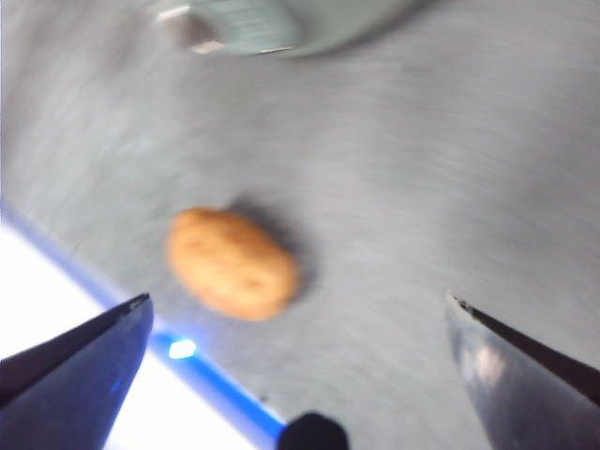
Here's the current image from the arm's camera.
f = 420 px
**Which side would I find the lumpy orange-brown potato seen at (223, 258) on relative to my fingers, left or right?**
Left

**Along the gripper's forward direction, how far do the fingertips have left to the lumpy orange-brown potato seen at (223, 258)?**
13.2 cm

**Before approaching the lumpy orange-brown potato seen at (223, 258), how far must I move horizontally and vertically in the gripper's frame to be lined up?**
5.4 cm to the left, 4.8 cm down

